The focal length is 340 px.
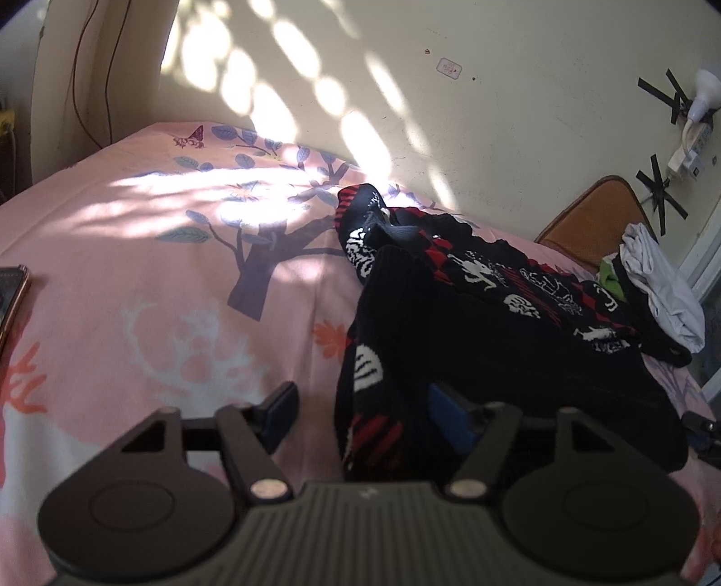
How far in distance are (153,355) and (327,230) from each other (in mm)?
209

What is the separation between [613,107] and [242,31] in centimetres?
62.0

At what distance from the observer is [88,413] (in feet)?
0.37

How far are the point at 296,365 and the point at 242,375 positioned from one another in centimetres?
3.2

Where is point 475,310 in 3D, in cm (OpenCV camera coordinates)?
(9.2, 1.3, 25.9)

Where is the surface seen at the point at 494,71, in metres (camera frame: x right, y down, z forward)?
(0.199, -0.338, 0.400)

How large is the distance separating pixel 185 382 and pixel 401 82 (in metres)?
0.47

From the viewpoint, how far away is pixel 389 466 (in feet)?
0.40

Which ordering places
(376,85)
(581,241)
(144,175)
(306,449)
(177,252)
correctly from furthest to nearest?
(581,241) > (376,85) > (144,175) > (177,252) > (306,449)

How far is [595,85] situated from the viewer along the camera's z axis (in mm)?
383

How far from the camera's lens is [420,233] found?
0.32m

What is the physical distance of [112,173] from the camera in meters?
0.28

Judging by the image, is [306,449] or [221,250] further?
[221,250]

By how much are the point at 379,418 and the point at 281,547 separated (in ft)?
0.31

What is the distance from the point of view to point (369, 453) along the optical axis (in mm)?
122

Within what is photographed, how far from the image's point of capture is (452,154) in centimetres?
49.0

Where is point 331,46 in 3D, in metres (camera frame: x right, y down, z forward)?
(-0.044, -0.355, 0.389)

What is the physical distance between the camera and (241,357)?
6.92 inches

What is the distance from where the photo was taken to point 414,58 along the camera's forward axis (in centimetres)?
39.8

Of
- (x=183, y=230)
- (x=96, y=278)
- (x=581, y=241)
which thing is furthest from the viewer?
(x=581, y=241)

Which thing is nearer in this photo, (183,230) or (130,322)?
(130,322)

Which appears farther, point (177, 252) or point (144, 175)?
point (144, 175)

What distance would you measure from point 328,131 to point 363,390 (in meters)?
0.44
